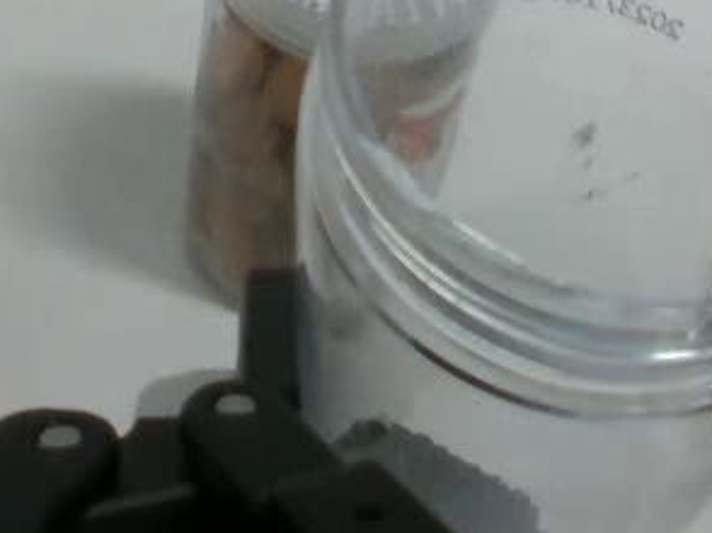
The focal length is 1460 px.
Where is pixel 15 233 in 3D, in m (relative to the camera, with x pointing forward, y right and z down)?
(0.388, -0.091, -0.009)

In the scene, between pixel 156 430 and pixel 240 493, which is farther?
pixel 156 430

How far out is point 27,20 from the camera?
43.0cm

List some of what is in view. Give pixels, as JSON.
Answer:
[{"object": "clear jar", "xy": [609, 161]}]

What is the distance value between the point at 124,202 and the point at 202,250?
32 mm

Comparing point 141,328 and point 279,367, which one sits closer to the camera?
point 279,367

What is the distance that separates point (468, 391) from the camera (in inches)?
6.15

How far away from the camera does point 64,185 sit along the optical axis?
0.399m

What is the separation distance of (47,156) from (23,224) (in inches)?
0.93

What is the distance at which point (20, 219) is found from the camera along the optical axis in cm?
39.1

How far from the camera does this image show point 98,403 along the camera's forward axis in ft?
1.194

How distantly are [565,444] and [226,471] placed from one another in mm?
45

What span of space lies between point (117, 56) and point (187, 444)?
0.301 m

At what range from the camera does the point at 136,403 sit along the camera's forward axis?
366 millimetres

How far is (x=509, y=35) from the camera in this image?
18.8 cm

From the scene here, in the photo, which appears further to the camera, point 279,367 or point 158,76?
point 158,76

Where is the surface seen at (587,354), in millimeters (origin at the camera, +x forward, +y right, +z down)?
(147, 23, 9)

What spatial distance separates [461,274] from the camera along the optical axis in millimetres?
146
